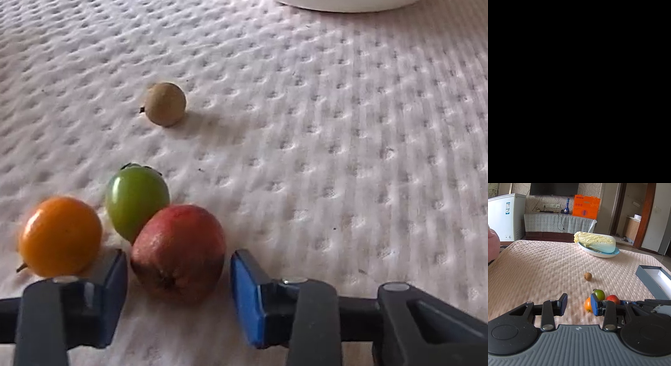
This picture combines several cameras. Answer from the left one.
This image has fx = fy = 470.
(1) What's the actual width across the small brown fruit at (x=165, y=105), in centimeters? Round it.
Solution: 2 centimeters
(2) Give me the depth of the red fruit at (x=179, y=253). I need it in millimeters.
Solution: 154 millimeters
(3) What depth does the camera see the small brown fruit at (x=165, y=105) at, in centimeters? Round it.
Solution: 25 centimeters
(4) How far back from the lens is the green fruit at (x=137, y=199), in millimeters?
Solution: 185 millimeters
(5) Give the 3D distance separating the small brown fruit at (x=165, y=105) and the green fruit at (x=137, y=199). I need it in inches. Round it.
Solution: 3 inches
